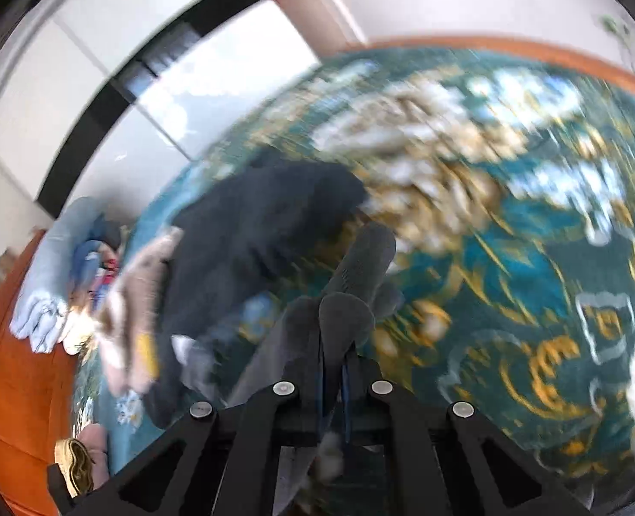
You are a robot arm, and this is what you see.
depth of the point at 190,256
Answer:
I'd estimate 0.347 meters.
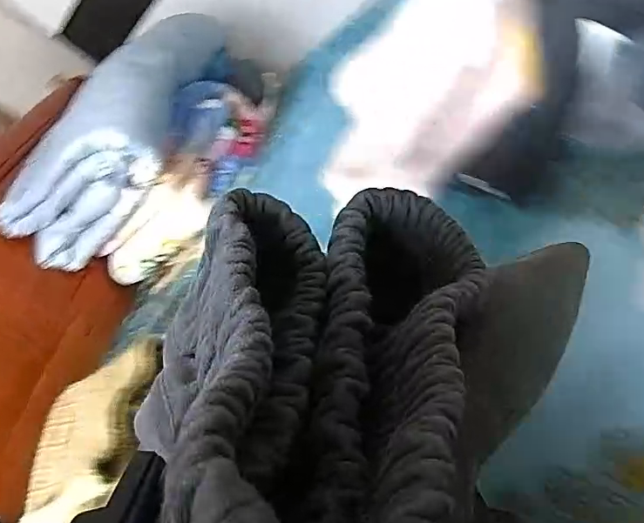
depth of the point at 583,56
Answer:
I'd estimate 0.313 meters.
